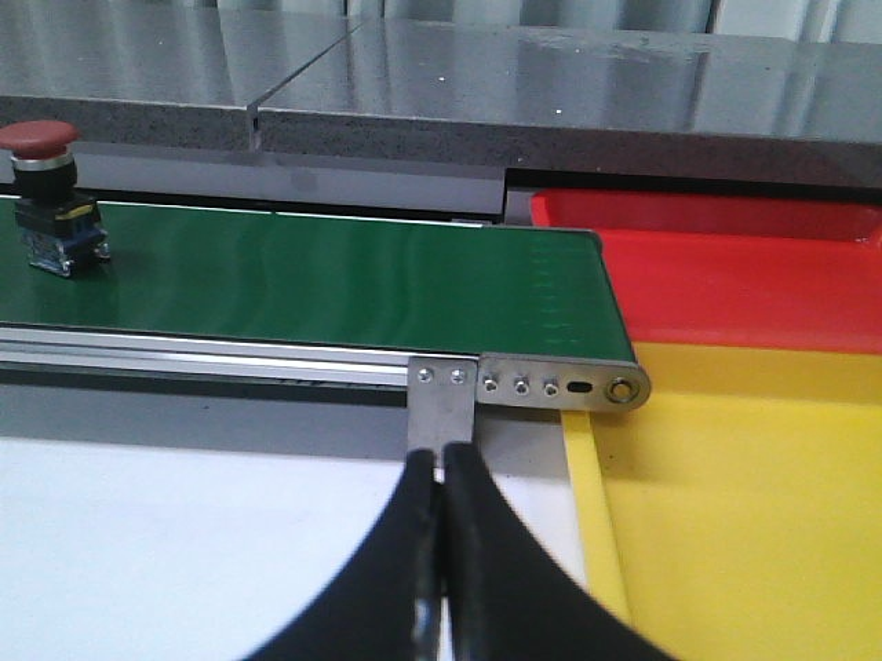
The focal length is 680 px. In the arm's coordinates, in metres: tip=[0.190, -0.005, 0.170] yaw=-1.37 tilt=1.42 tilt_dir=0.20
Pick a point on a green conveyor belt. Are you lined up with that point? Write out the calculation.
Green conveyor belt: at (195, 271)
Going straight down, the gripper lands: below the picture
Error right in the picture ~ -0.138 m
Error up in the picture ~ 0.258 m
Picture right, in the arm's axes = (cos(yaw), sin(yaw)) = (cos(-1.37), sin(-1.37)) = (0.199, -0.980)
Picture up, in the arm's axes = (-sin(yaw), cos(yaw)) = (0.980, 0.199)
Move = error right * picture right + error up * picture up = -0.138 * (0.199, -0.980) + 0.258 * (0.980, 0.199) = (0.225, 0.187) m
New position = tip + move = (0.190, -0.005) + (0.225, 0.187) = (0.415, 0.182) m
Distance to move = sqrt(0.225**2 + 0.187**2) = 0.293 m
Lined up (within 0.02 m)? 0.293 >= 0.02, so no
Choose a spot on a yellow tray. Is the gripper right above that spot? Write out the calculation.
Yellow tray: at (731, 496)
Going straight down, the gripper lands: below the picture
Error right in the picture ~ 0.143 m
Error up in the picture ~ 0.166 m
Picture right, in the arm's axes = (cos(yaw), sin(yaw)) = (cos(-1.37), sin(-1.37)) = (0.199, -0.980)
Picture up, in the arm's axes = (-sin(yaw), cos(yaw)) = (0.980, 0.199)
Move = error right * picture right + error up * picture up = 0.143 * (0.199, -0.980) + 0.166 * (0.980, 0.199) = (0.191, -0.107) m
New position = tip + move = (0.190, -0.005) + (0.191, -0.107) = (0.381, -0.112) m
Distance to move = sqrt(0.191**2 + (-0.107)**2) = 0.219 m
Lined up (within 0.02 m)? 0.219 >= 0.02, so no
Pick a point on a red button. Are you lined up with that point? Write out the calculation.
Red button: at (35, 141)
Going straight down, the gripper lands: below the picture
Error right in the picture ~ -0.202 m
Error up in the picture ~ 0.250 m
Picture right, in the arm's axes = (cos(yaw), sin(yaw)) = (cos(-1.37), sin(-1.37)) = (0.199, -0.980)
Picture up, in the arm's axes = (-sin(yaw), cos(yaw)) = (0.980, 0.199)
Move = error right * picture right + error up * picture up = -0.202 * (0.199, -0.980) + 0.250 * (0.980, 0.199) = (0.205, 0.248) m
New position = tip + move = (0.190, -0.005) + (0.205, 0.248) = (0.395, 0.243) m
Distance to move = sqrt(0.205**2 + 0.248**2) = 0.322 m
Lined up (within 0.02 m)? 0.322 >= 0.02, so no
